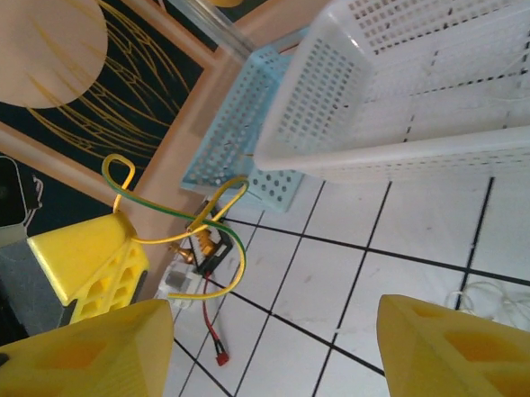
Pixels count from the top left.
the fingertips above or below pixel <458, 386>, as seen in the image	Above.
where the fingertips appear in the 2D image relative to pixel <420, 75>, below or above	Below.
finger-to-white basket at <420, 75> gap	416 millimeters.
